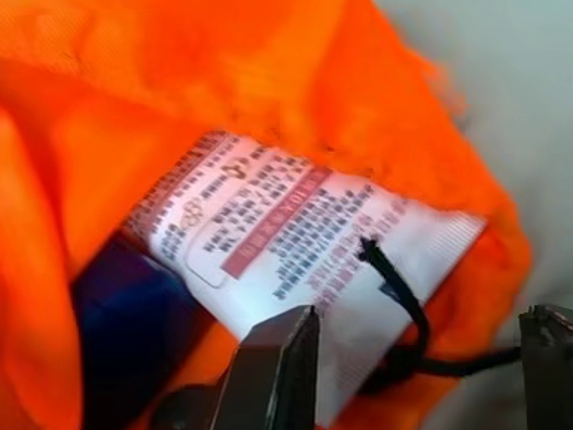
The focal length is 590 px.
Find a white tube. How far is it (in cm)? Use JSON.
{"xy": [313, 247], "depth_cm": 11.0}
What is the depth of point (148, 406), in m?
0.118
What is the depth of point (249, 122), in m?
0.104
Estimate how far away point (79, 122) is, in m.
0.113
